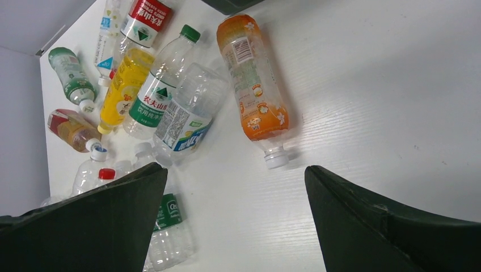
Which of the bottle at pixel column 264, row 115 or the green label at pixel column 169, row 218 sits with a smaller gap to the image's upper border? the bottle
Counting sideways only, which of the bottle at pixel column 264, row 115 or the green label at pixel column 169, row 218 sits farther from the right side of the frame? the green label
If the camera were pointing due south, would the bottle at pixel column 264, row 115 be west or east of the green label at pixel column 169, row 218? west
